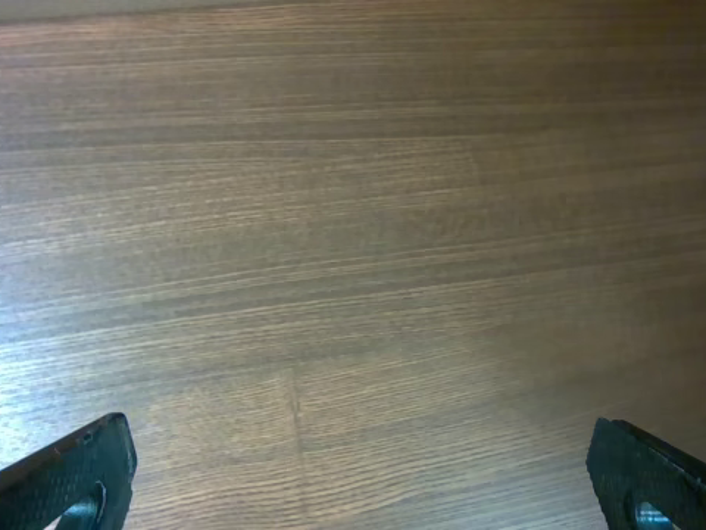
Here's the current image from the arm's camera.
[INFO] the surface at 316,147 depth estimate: 36.6 centimeters.
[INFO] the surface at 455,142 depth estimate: 38.1 centimeters.
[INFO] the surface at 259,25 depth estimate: 38.3 centimeters.
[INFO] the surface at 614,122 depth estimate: 40.5 centimeters.
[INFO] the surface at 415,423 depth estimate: 33.0 centimeters.
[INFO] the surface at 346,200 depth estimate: 35.9 centimeters.
